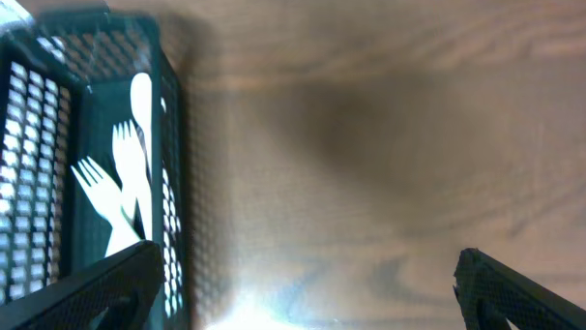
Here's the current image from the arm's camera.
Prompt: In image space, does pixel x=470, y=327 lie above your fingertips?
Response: No.

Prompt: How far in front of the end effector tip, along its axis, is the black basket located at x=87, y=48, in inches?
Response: It's 8.2 in.

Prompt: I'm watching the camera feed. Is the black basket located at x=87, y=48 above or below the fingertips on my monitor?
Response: In the frame, the black basket located at x=87, y=48 is above the fingertips.

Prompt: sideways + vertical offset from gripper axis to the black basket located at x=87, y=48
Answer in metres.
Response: Move 0.190 m left and 0.043 m up.

